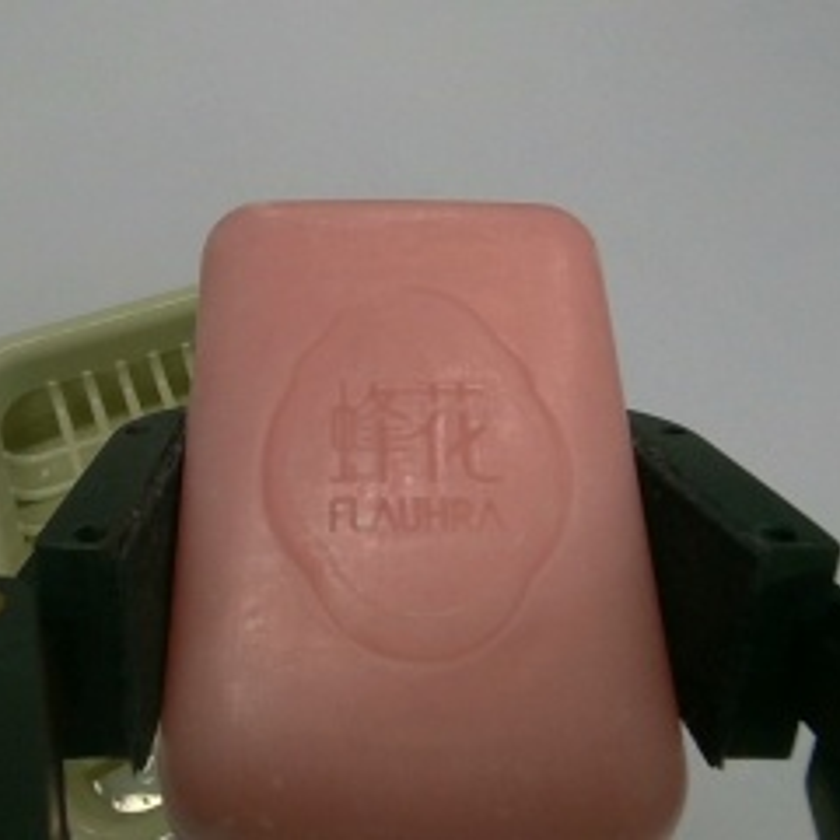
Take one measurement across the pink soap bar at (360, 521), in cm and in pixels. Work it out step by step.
Real size ~ 4.7 cm
Opposite edges: (183, 521), (642, 521)
Size in pixels = 642 - 183 = 459 px
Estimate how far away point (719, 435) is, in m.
0.223
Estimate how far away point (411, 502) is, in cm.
7.5
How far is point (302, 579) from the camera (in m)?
0.073
